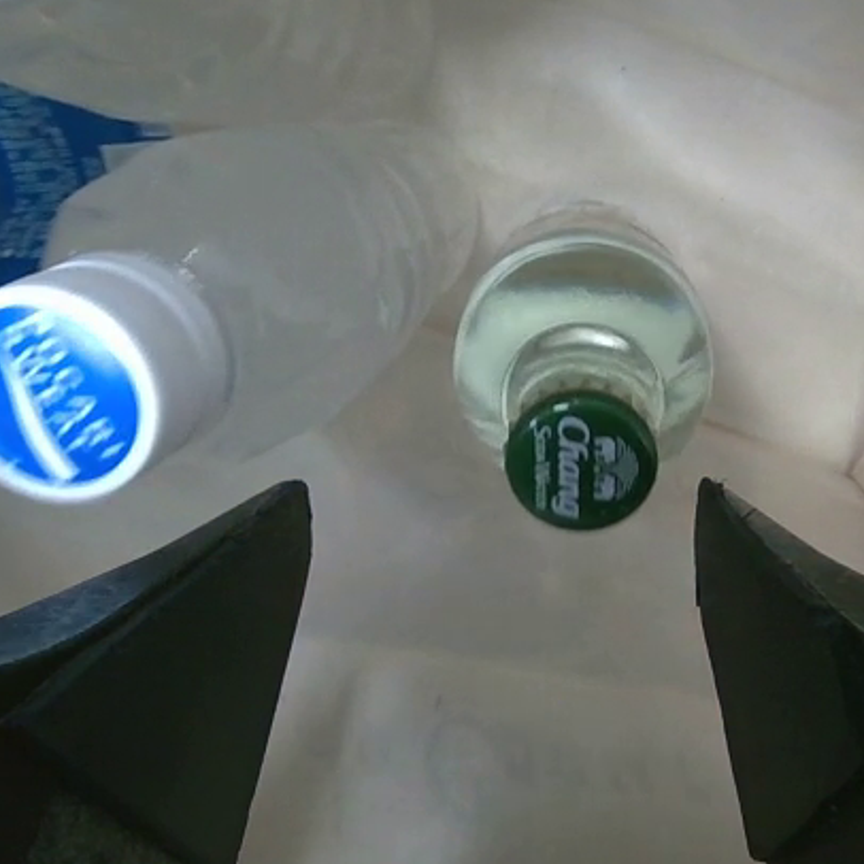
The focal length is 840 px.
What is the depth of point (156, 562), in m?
0.104
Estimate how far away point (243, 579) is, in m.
0.116
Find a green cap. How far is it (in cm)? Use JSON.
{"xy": [579, 450], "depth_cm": 14.6}
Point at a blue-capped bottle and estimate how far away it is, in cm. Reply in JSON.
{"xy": [243, 275], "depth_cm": 13.6}
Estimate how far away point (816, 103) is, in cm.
27.9
